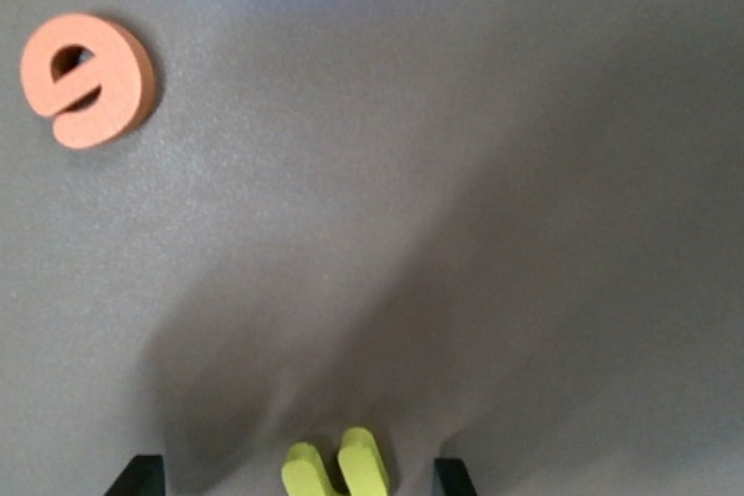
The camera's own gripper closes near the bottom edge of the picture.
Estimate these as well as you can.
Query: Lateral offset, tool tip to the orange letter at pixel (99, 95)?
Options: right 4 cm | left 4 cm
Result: left 4 cm
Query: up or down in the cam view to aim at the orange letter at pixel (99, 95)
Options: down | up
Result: up
